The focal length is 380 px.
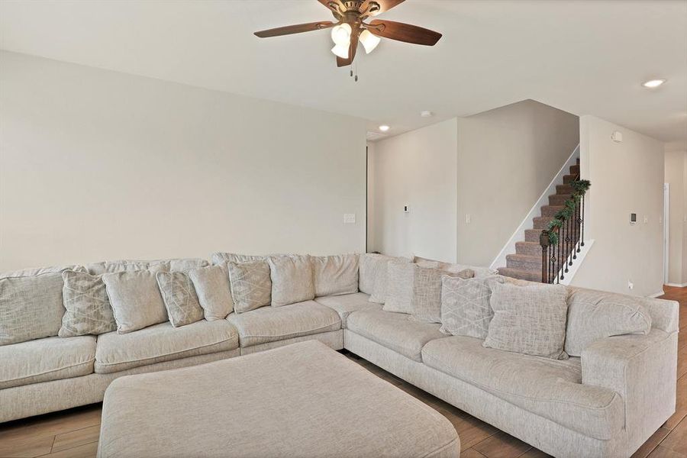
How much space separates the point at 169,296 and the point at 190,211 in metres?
1.23

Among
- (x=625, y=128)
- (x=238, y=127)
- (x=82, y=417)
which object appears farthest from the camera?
(x=625, y=128)

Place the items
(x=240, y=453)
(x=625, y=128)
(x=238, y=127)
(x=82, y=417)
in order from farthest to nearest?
1. (x=625, y=128)
2. (x=238, y=127)
3. (x=82, y=417)
4. (x=240, y=453)

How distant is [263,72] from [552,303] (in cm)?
302

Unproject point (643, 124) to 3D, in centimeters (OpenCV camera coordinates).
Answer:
(405, -142, 508)

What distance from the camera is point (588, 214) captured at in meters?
4.73

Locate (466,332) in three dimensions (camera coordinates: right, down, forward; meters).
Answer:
(0.82, 0.69, 2.53)

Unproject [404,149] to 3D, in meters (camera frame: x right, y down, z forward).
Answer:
(0.98, -1.27, 6.00)

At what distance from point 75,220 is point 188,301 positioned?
140cm

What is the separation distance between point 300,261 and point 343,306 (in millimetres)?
640

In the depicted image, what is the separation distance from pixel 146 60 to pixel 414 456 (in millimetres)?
3548

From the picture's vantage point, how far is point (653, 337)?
199cm

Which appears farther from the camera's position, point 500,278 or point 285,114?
point 285,114

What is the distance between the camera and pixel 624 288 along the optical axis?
5312mm

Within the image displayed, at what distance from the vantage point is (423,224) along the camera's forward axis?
566 centimetres

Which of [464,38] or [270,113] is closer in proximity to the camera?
[464,38]

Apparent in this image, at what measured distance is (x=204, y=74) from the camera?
3.54 metres

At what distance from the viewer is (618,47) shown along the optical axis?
9.29ft

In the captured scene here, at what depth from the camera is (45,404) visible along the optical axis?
224cm

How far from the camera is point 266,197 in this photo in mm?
4340

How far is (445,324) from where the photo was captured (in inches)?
104

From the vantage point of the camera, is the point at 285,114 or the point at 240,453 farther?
the point at 285,114

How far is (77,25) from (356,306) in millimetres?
3024
